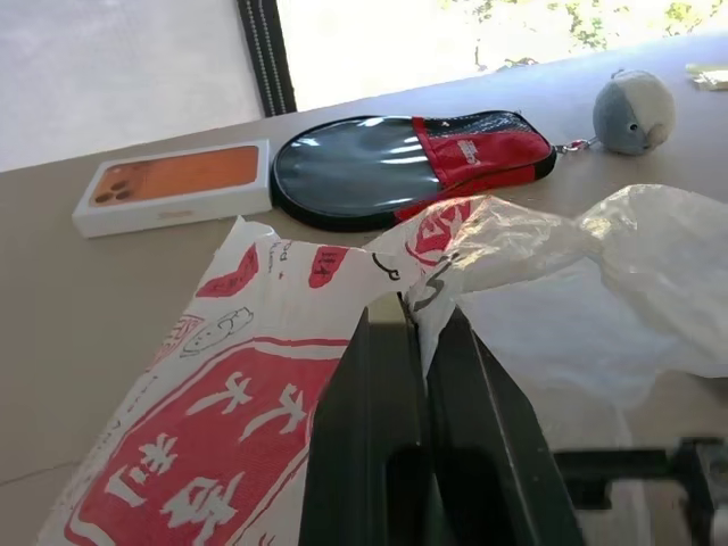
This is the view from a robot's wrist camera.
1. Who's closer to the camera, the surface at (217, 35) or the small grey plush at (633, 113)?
The small grey plush at (633, 113)
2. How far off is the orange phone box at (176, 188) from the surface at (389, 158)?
8.1 in
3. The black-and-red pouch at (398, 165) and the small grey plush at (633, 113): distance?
8.4 in
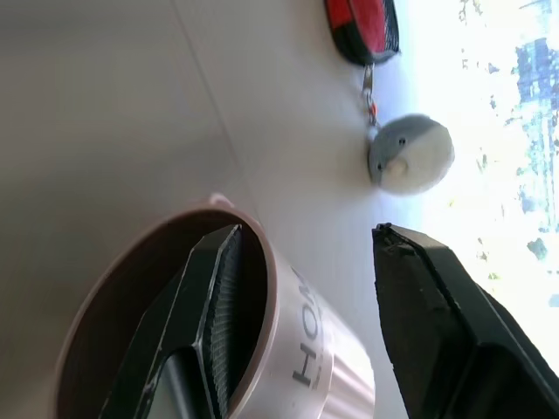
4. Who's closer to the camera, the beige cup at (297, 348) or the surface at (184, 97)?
The beige cup at (297, 348)
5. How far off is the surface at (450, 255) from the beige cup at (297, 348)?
1.8 in
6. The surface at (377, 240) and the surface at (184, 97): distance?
4.6 in
